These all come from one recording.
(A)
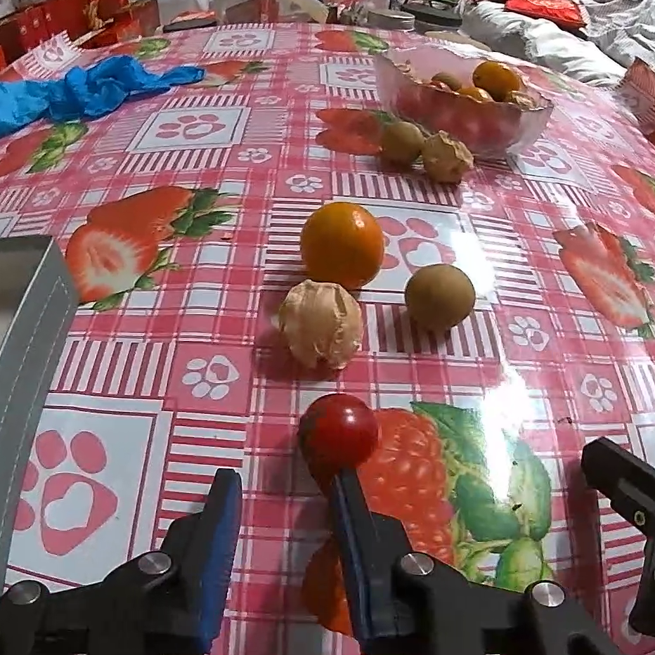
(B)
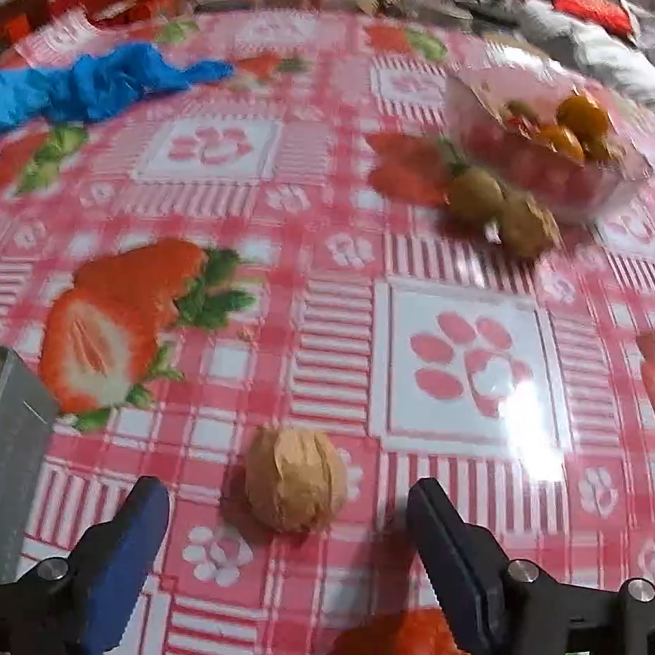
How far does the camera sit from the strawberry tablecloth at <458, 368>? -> 14.6 cm
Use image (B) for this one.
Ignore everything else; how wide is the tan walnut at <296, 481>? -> 2.8 cm
